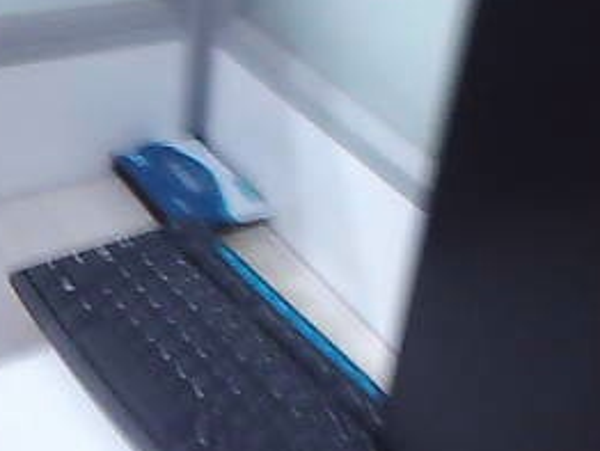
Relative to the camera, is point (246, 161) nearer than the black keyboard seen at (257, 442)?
no
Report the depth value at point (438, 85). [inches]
Its depth is about 28.4 in.
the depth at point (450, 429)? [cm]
About 47.9 cm.
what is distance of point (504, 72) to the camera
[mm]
Point (504, 72) sits about 383 mm away.
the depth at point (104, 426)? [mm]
Estimated at 652 mm.
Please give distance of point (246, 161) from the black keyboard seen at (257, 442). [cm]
~37.7 cm
